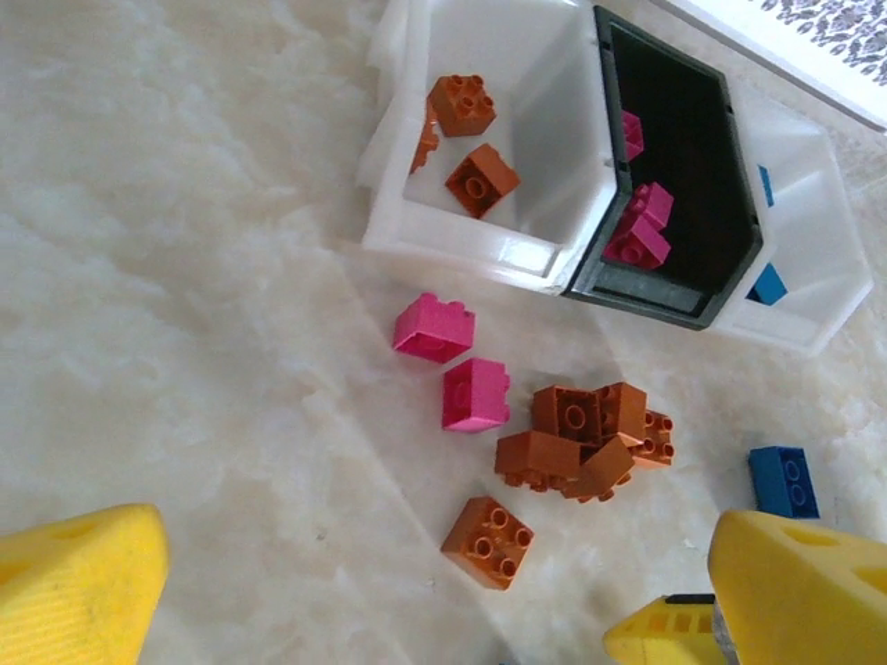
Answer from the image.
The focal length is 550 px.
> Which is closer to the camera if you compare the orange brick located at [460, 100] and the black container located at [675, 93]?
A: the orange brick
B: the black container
A
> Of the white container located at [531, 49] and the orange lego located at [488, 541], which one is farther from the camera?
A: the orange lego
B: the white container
B
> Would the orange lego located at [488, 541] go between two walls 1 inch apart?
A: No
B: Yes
A
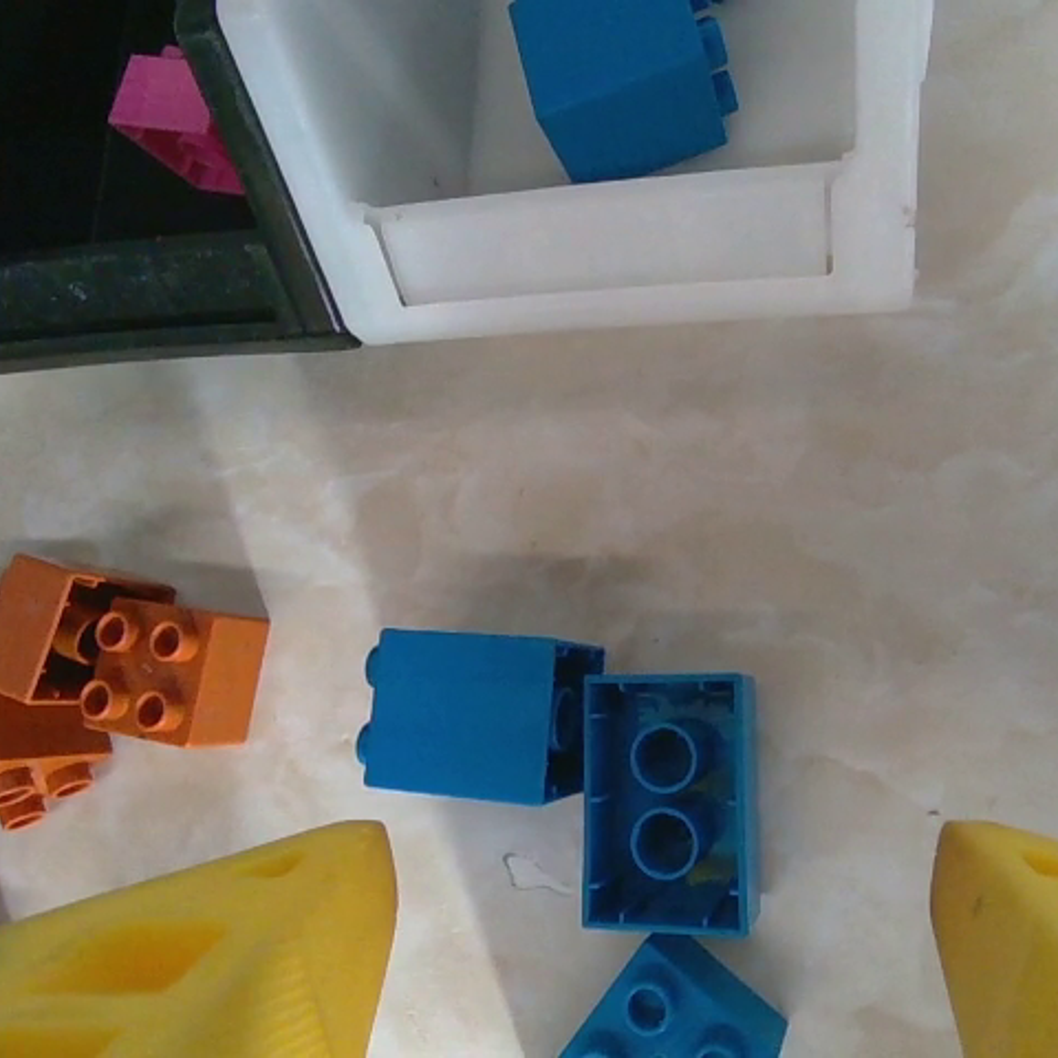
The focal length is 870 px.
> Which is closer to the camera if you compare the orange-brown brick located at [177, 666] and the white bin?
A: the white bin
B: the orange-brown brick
A
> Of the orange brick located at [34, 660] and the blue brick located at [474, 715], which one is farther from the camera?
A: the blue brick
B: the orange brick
B
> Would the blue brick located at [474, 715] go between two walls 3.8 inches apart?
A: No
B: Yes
B
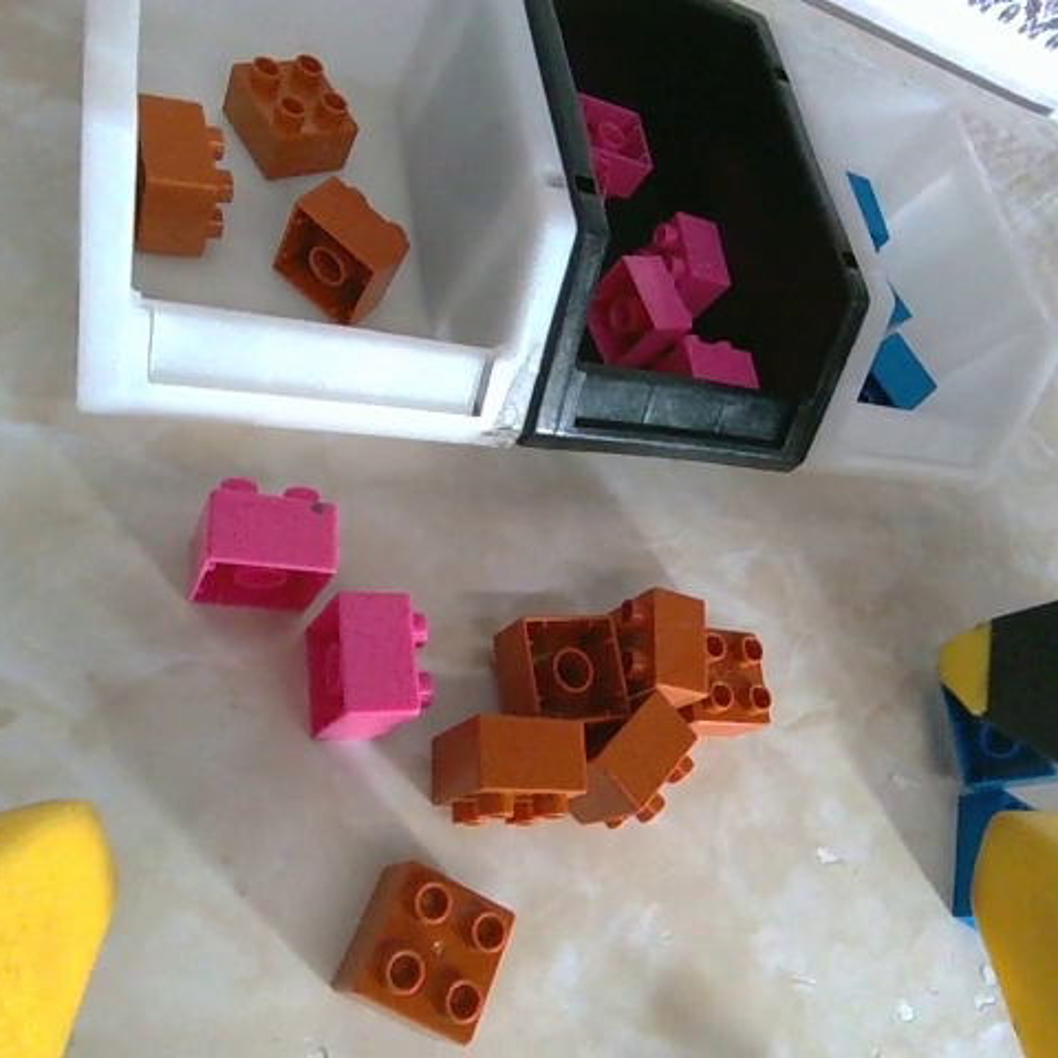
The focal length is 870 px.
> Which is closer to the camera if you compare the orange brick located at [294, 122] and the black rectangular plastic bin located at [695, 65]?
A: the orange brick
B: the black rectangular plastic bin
A
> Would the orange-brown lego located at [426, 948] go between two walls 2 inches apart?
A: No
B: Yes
B
